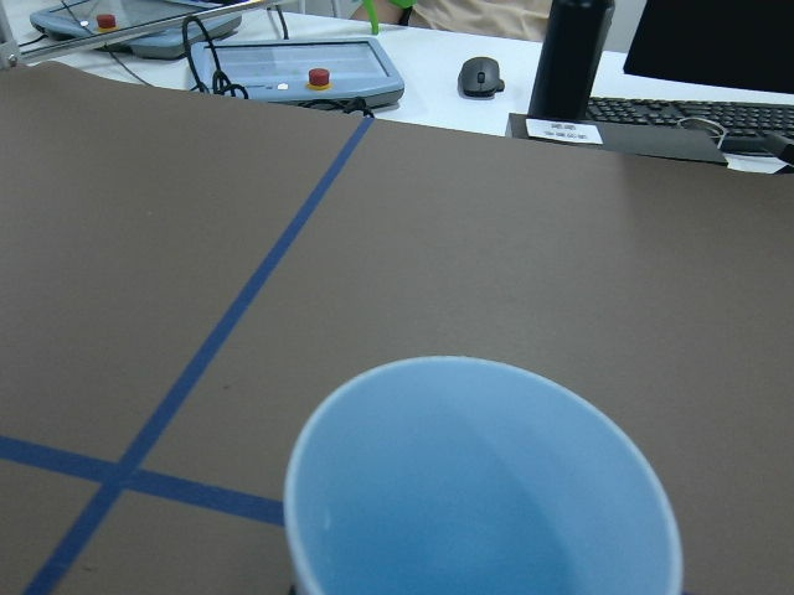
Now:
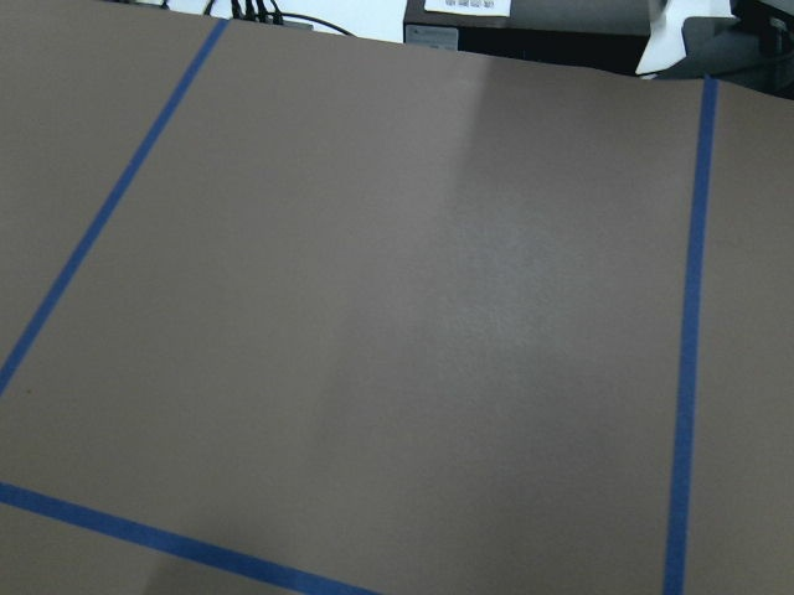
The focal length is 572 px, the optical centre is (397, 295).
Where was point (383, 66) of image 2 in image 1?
[526, 156]
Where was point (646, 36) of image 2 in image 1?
[725, 162]
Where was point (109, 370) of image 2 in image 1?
[321, 369]
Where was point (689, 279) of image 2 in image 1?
out of view
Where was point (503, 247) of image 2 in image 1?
[702, 278]
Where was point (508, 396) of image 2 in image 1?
[779, 397]
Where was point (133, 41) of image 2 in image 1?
[286, 130]
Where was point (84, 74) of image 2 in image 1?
[244, 147]
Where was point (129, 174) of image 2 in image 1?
[305, 214]
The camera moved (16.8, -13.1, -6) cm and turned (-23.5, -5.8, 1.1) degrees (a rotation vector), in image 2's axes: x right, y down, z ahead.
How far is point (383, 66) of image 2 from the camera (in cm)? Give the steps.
In image 1: (526, 156)
Lens distortion: small
Without the rotation = (526, 156) rotated by (23.5, 5.8, -1.1) degrees = (620, -153)
Disparity in x = 620 − 383 = 237 px
Pixels from centre = 620 − 397 = 223 px
Depth = (focal length × move right − pixels from centre × move ahead) ÷ disparity = (572 × 16.8 − 223 × (-6)) ÷ 237 = (9609.6 − (-1338)) ÷ 237 = 10947.6 ÷ 237 = 46.2 cm
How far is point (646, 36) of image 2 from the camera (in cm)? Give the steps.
In image 1: (725, 162)
Lens distortion: small
Without the rotation = (725, 162) rotated by (23.5, 5.8, -1.1) degrees = (890, -164)
Disparity in x = 890 − 646 = 244 px
Pixels from centre = 890 − 397 = 493 px
Depth = (focal length × move right − pixels from centre × move ahead) ÷ disparity = (572 × 16.8 − 493 × (-6)) ÷ 244 = (9609.6 − (-2958)) ÷ 244 = 12567.6 ÷ 244 = 51.5 cm
